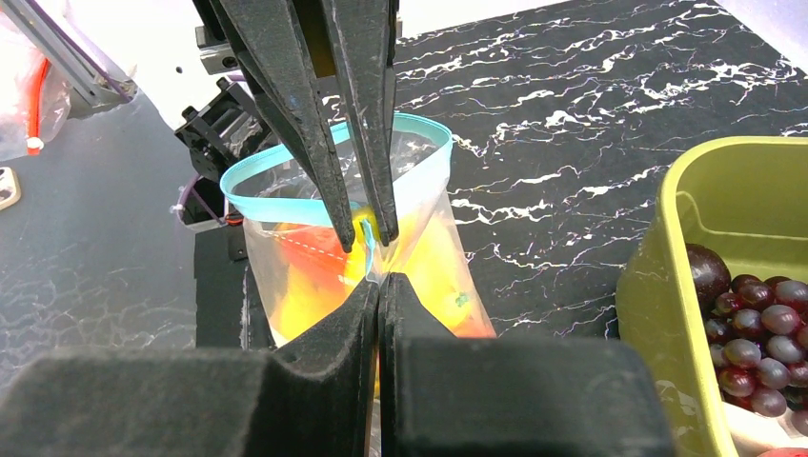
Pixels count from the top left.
How far ahead, along the approach direction, is the food at pixel [753, 308] from the gripper fingers? (Unit: inches) Leave out the unit. 2.5
How far laterally do the gripper fingers have to travel to be aligned with the food at pixel [753, 308]? (Unit: inches) 10.6 right
